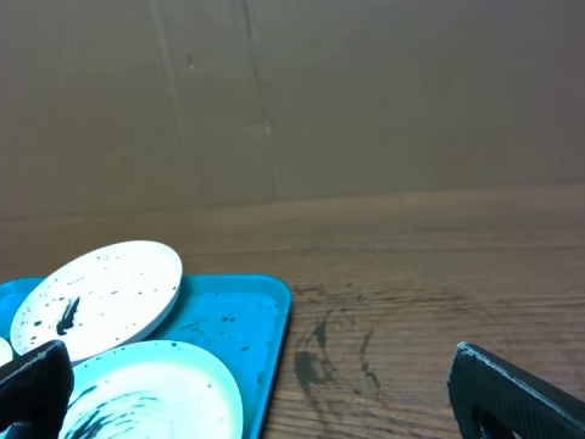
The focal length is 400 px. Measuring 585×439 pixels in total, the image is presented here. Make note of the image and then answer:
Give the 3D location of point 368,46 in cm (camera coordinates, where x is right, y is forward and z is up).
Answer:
(9.7, 51.6, 22.2)

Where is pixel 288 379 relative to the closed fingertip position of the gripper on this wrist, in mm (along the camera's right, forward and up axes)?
(5, 222, -93)

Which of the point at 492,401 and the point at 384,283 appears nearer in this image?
the point at 492,401

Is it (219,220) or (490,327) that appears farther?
(219,220)

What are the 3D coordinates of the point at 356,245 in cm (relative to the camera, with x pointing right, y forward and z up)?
(7.5, 48.3, -3.1)

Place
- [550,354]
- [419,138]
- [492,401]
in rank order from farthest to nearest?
[419,138]
[550,354]
[492,401]

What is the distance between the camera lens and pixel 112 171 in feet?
2.226

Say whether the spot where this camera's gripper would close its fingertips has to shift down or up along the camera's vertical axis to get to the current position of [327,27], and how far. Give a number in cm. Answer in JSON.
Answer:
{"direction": "up", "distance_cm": 28.3}

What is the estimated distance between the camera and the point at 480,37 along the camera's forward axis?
48.8cm

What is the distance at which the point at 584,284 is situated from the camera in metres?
0.368

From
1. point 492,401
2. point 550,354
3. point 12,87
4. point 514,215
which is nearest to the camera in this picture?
point 492,401

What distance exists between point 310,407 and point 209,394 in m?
0.079

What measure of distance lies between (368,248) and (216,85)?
32.4 centimetres

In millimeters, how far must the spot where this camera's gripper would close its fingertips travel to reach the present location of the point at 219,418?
224

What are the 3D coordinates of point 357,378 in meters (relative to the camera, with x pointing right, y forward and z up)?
(0.050, 0.310, -0.123)

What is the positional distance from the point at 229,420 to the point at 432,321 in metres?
0.189

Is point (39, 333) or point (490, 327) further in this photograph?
point (39, 333)

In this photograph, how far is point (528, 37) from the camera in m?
0.478

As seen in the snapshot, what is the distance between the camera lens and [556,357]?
304 millimetres

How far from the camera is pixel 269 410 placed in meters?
0.293

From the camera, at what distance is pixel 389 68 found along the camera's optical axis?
0.523 m

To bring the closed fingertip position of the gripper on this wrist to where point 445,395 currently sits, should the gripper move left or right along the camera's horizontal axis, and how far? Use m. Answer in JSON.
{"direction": "right", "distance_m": 0.115}

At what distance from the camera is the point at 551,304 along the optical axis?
35.2cm

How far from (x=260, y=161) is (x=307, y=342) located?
0.338 metres

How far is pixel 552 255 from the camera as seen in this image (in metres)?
0.412

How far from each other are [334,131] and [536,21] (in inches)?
10.25

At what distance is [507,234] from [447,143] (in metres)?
0.155
